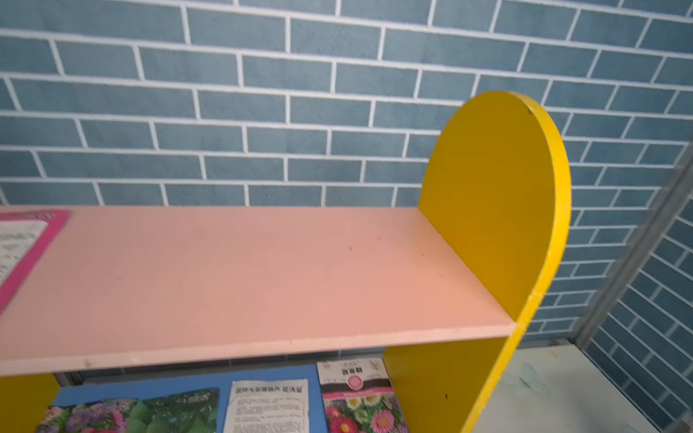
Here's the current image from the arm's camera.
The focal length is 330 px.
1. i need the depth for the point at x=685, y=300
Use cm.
65.4 cm
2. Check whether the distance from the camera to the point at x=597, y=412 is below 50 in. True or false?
True
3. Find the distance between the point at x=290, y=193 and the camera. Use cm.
54.4 cm
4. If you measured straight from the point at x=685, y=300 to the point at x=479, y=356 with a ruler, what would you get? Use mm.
661 mm
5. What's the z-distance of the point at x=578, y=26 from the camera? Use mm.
525 mm
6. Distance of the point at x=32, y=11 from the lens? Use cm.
39.0 cm
